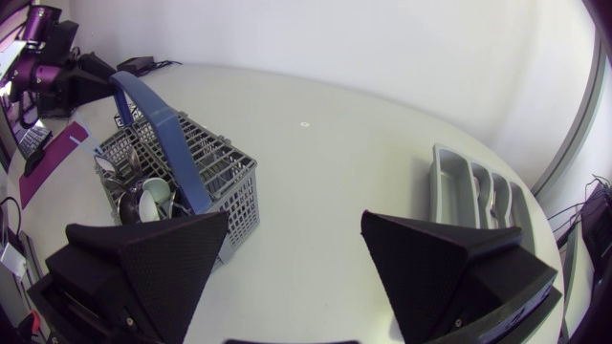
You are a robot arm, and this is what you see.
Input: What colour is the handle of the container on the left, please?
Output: Blue
Input: From this vantage point, how far off is the spot at (192, 237)?
Output: about 7.3 centimetres
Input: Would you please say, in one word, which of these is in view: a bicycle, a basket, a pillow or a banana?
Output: Basket
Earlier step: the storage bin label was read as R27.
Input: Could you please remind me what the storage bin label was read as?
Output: R27
Input: Find the depth of the basket @ (225, 186).
Output: about 19.4 centimetres
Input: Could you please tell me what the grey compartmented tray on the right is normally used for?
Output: It is normally used for keeping cutlery sorted and organised.
